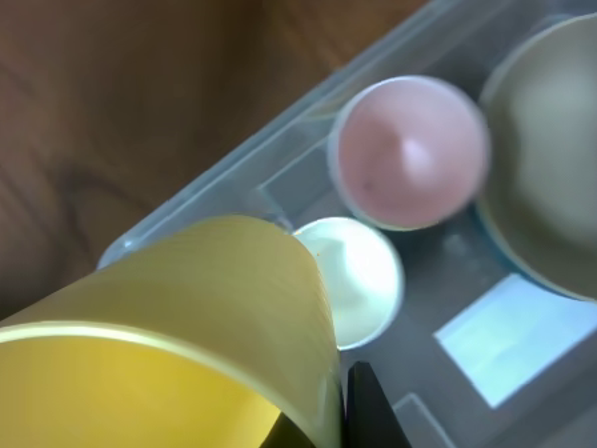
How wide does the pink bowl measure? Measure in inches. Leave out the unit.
3.1
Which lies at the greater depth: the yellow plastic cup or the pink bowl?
pink bowl
